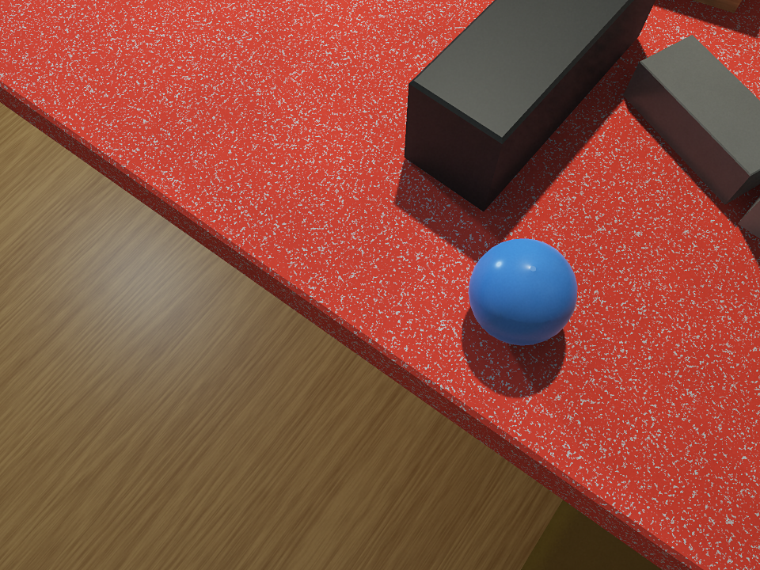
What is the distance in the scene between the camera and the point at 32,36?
0.36 meters

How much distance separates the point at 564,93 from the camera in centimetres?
30.1

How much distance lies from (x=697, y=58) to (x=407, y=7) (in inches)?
5.81

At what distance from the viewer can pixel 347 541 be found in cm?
112.8

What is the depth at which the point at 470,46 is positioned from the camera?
288 mm

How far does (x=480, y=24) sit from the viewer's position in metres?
0.29

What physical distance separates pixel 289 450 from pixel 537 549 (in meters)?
0.44

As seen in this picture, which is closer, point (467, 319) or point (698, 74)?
point (467, 319)

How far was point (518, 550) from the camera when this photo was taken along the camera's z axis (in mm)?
1124

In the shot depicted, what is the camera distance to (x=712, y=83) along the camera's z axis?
318 mm

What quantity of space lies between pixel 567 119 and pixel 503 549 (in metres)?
0.94

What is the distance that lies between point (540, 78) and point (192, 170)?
0.16 meters

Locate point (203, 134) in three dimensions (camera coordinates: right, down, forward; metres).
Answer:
(-0.085, -0.073, 0.335)

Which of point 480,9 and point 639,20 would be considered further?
point 480,9

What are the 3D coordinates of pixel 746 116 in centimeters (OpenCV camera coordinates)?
(16.4, -7.5, 31.0)

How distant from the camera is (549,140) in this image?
0.33 metres

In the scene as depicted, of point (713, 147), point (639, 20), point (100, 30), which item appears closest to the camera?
point (713, 147)

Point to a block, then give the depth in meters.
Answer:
(701, 115), 0.310 meters
